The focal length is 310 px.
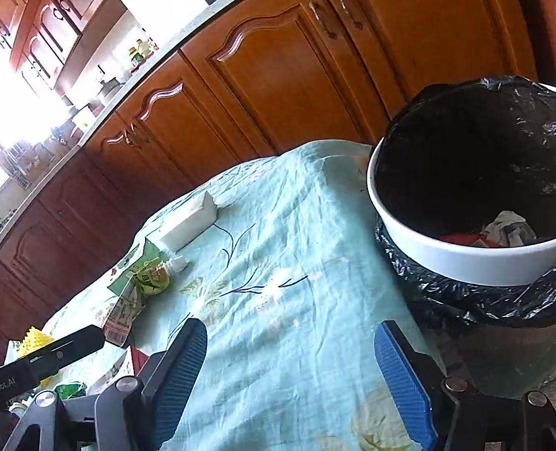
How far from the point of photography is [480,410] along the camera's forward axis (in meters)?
0.06

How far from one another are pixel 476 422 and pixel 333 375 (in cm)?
11.0

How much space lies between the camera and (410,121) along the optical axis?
0.24 m

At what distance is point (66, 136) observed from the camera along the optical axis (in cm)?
153.1

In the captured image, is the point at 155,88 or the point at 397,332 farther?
the point at 155,88

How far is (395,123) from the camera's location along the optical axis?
241 millimetres

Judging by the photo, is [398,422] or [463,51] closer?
[398,422]

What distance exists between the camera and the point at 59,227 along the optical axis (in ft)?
3.93

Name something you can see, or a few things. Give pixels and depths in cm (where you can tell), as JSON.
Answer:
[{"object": "green packet", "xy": [68, 391]}, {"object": "white-rimmed bin", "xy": [498, 258], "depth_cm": 11.8}]

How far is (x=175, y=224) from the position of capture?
1.236 ft

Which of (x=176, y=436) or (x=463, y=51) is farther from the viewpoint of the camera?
(x=463, y=51)

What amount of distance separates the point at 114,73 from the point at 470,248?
205.8 cm

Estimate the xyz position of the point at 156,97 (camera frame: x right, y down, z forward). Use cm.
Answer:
(-43.2, -45.9, 95.4)

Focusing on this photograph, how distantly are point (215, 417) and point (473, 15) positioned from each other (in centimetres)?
83.9

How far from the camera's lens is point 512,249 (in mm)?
112

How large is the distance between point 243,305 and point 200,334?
135mm

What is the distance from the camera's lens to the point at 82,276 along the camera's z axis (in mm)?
1262

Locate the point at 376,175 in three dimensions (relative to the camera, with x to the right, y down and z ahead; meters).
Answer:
(0.073, -0.038, 0.218)
